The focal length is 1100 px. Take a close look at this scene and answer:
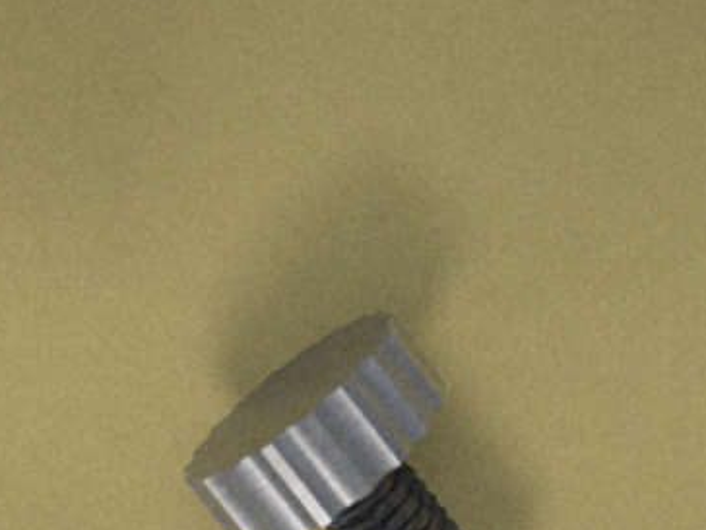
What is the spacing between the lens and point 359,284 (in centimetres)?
17.8

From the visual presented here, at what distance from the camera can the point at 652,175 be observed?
0.577 feet

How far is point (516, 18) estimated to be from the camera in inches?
6.74

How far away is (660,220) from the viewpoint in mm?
177

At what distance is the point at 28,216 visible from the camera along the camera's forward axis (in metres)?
0.175

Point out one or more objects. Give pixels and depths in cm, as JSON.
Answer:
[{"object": "bolt", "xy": [334, 461], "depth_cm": 14.3}]
